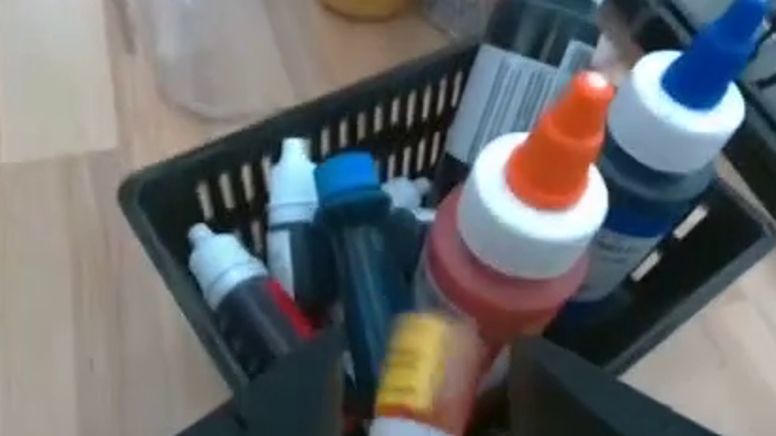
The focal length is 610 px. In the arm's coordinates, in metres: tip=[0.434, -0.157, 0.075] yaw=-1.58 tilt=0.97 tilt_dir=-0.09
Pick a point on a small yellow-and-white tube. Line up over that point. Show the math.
Small yellow-and-white tube: at (404, 416)
Spot straight below the gripper: (421, 391)
Gap right in the image ≈ -0.003 m
Gap up in the image ≈ -0.004 m
Image right, in the arm's axes = (cos(yaw), sin(yaw)) = (cos(-1.58), sin(-1.58)) = (-0.009, -1.000)
Image up, in the arm's axes = (-sin(yaw), cos(yaw)) = (1.000, -0.009)
Move = gap right × image right + gap up × image up = -0.003 × (-0.009, -1.000) + (-0.004) × (1.000, -0.009) = (-0.004, 0.003) m
Target = tip + move = (0.434, -0.157) + (-0.004, 0.003) = (0.430, -0.154) m
Length of the move = √((-0.004)² + 0.003²) = 0.005 m
Already lined up (within 0.02 m)? 0.005 < 0.02, so yes
